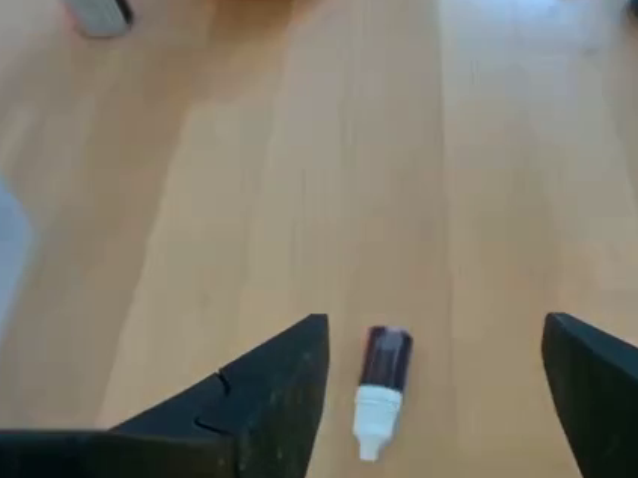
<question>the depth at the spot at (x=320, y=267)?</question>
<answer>22.5 centimetres or so.</answer>
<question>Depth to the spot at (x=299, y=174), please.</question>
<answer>It's about 25.2 centimetres away.</answer>
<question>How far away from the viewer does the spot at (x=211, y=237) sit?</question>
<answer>It's about 23.9 centimetres away.</answer>
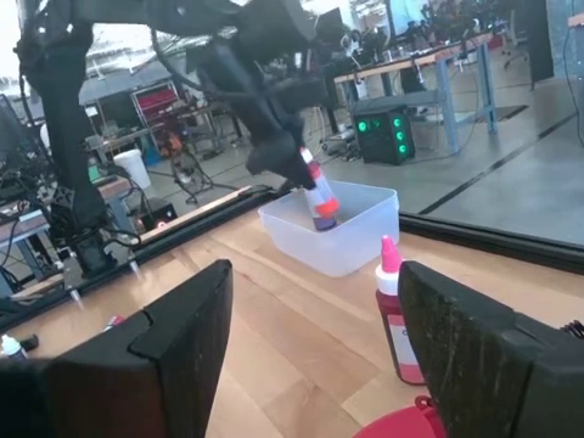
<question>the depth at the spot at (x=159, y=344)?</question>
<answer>6.1 centimetres or so.</answer>
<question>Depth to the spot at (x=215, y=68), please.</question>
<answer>It's about 44.9 centimetres away.</answer>
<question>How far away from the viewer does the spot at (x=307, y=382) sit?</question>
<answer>It's about 34.0 centimetres away.</answer>
